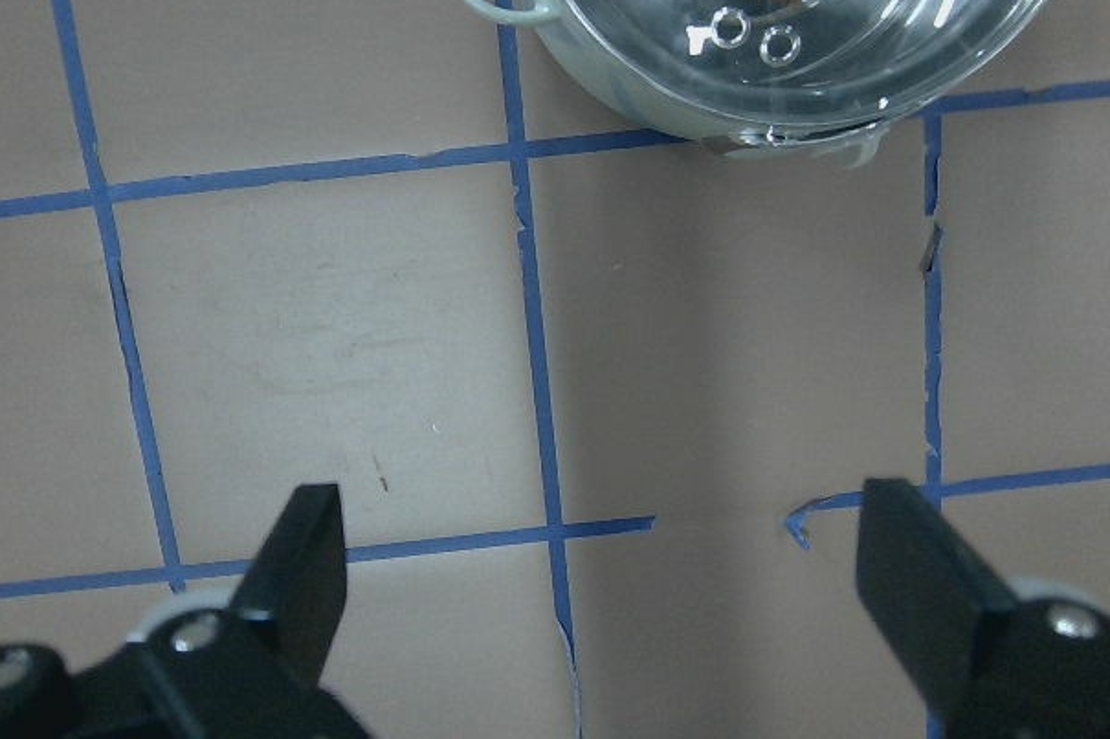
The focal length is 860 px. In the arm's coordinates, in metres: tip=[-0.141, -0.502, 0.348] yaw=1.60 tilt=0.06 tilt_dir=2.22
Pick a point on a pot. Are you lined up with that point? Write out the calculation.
Pot: at (765, 6)
Going straight down, the gripper lands at: (542, 260)
Error right in the image ~ 0.116 m
Error up in the image ~ 0.135 m
Image right, in the arm's axes = (cos(yaw), sin(yaw)) = (cos(1.60), sin(1.60)) = (-0.029, 1.000)
Image up, in the arm's axes = (-sin(yaw), cos(yaw)) = (-1.000, -0.029)
Move = error right * image right + error up * image up = 0.116 * (-0.029, 1.000) + 0.135 * (-1.000, -0.029) = (-0.138, 0.112) m
New position = tip + move = (-0.141, -0.502) + (-0.138, 0.112) = (-0.279, -0.390) m
Distance to move = sqrt((-0.138)**2 + 0.112**2) = 0.178 m
Lined up (within 0.02 m)? 0.178 >= 0.02, so no
